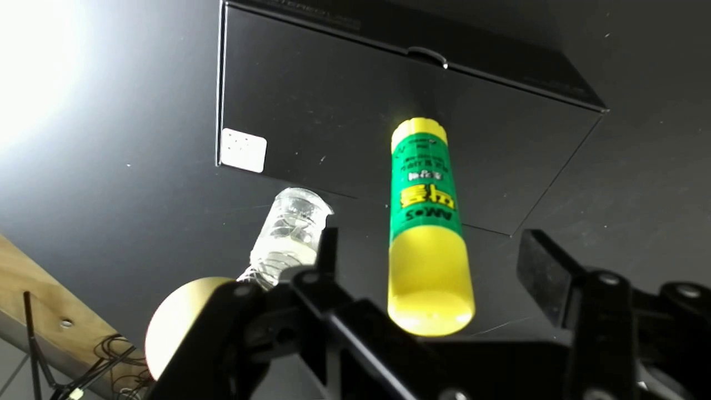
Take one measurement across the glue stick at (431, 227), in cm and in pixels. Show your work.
Actual span ≈ 2.8 cm
Opposite edges: (390, 227), (461, 227)
Span in the image = 461 − 390 = 71 px
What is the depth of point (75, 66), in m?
0.298
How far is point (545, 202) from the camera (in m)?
0.350
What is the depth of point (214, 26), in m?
0.272
